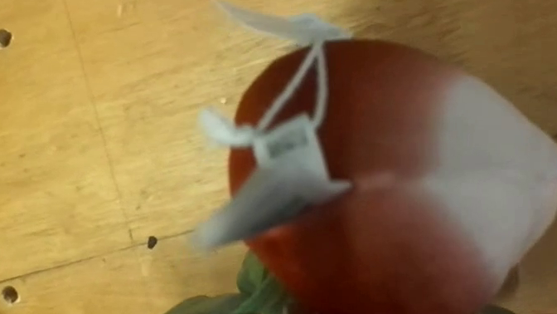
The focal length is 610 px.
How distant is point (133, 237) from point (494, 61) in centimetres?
18.1

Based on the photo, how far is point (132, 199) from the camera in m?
0.294

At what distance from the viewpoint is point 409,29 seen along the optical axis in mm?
259

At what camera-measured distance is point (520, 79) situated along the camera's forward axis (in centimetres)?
24.9

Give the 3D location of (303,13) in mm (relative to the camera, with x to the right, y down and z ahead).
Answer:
(11, -62, 270)

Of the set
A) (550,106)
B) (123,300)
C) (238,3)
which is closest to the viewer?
(550,106)

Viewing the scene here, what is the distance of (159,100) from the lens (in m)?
0.289

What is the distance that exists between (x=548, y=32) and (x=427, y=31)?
45 mm

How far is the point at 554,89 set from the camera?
0.246 metres

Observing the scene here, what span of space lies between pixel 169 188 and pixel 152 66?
0.058 meters

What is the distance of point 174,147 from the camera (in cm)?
28.8

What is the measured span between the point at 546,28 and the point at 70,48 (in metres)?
0.213

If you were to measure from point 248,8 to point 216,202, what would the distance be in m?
0.088

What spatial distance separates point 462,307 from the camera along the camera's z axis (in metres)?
0.110

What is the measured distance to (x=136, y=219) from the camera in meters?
0.294

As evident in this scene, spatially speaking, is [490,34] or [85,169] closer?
[490,34]

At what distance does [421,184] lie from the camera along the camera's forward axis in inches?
4.06

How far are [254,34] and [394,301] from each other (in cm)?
18.9

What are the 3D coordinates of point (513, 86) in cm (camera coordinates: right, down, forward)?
(9.3, -2.7, 24.9)

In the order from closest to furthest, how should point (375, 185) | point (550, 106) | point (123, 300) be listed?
1. point (375, 185)
2. point (550, 106)
3. point (123, 300)

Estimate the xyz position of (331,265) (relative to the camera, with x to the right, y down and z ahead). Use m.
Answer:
(0.009, 0.019, 0.106)

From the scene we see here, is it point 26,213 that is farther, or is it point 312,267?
point 26,213

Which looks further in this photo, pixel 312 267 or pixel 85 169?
pixel 85 169
